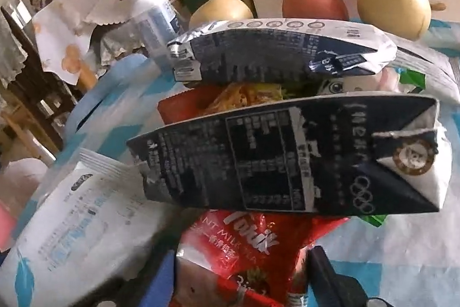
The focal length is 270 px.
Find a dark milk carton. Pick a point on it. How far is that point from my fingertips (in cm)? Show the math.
Where the fingertips would meet: pixel (247, 260), depth ≈ 12.9 cm
Dark milk carton: pixel (287, 157), depth ≈ 8.3 cm
Ahead = object depth - fingertip depth = 8.3 - 12.9 = -4.6 cm
Right of the fingertips ≈ 1.2 cm
Down from the fingertips ≈ -4.5 cm
Total distance = √(ahead² + right² + down²) = √((-4.6)² + 1.2² + (-4.5)²) = 6.5 cm
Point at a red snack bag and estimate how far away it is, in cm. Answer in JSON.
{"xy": [238, 281], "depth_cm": 10.5}
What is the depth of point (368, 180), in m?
0.07
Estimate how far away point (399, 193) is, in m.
0.07
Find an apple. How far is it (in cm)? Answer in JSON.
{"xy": [313, 2], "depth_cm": 22.2}
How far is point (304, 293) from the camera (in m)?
0.10
